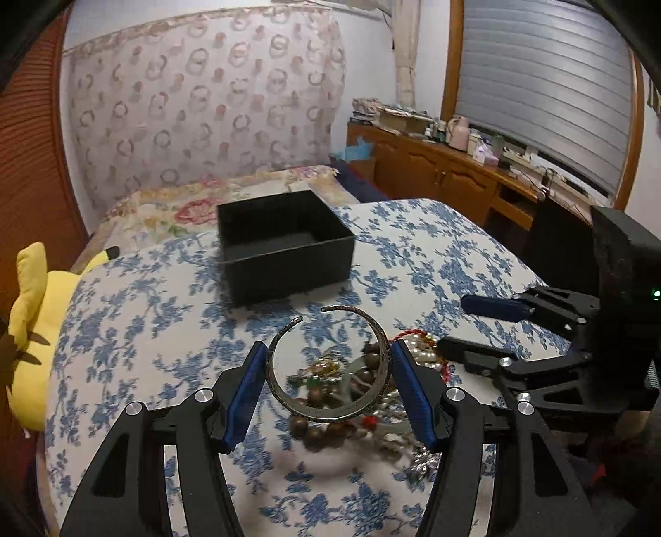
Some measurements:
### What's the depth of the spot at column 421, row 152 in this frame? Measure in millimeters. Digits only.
1456

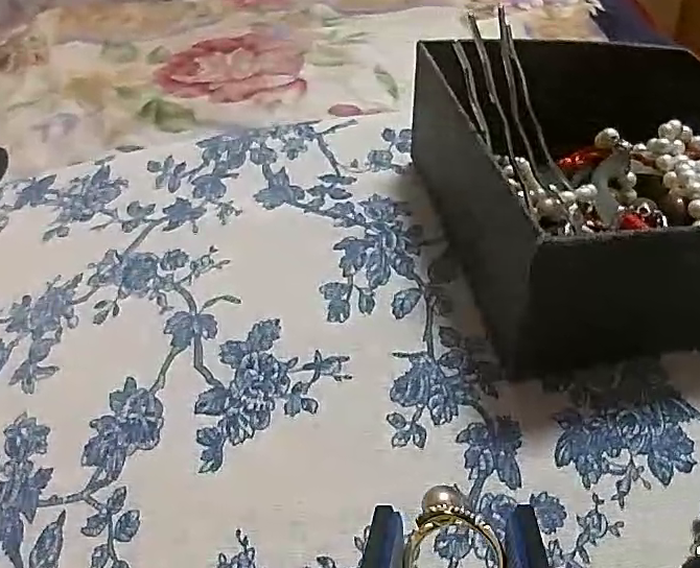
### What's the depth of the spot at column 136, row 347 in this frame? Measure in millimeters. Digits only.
207

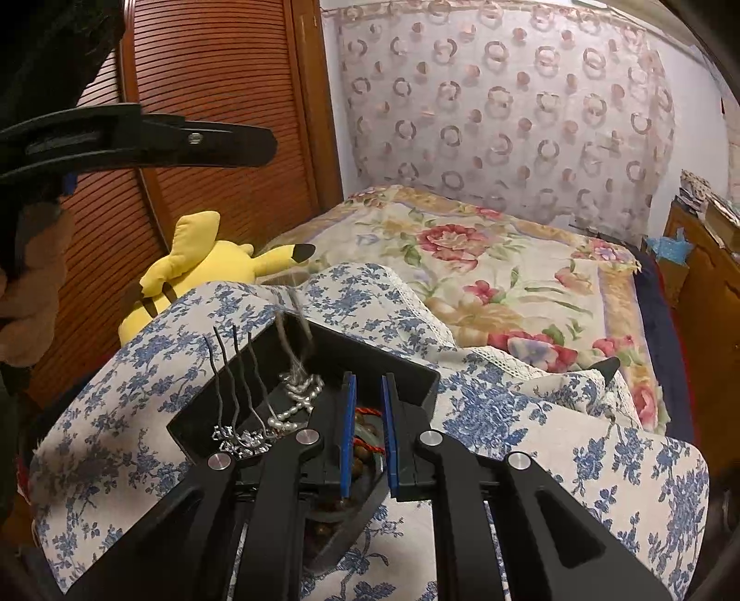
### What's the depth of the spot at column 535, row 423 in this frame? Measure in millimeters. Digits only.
173

